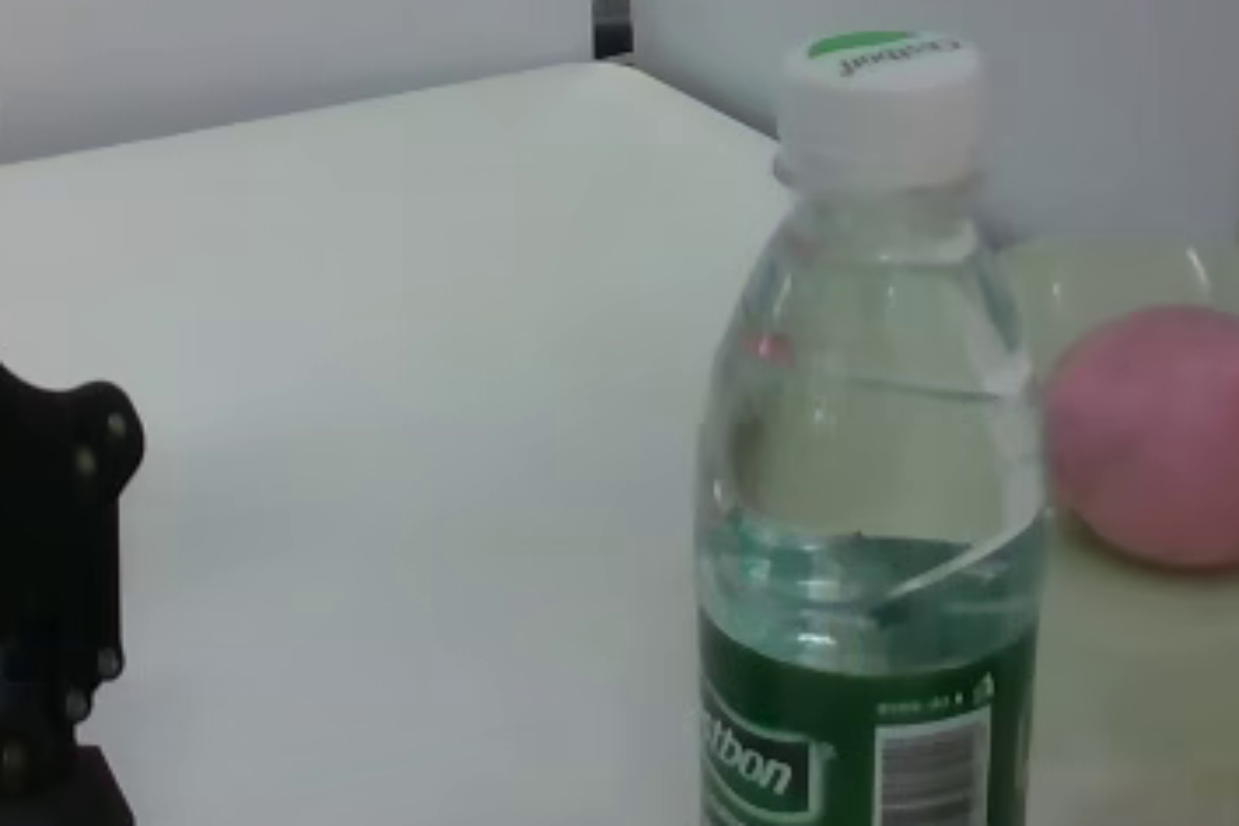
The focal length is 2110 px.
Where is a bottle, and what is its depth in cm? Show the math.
Position in the image: (869, 526)
Opposite edges: (698, 535), (1044, 535)
Size in pixels = 1044 - 698 = 346 px
True size ≈ 5.7 cm
Distance = focal length · true size / size in pixels = 2110 · 5.7 / 346 = 34.8 cm
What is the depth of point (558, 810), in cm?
45.6
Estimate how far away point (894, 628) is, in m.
0.347
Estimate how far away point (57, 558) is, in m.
0.366
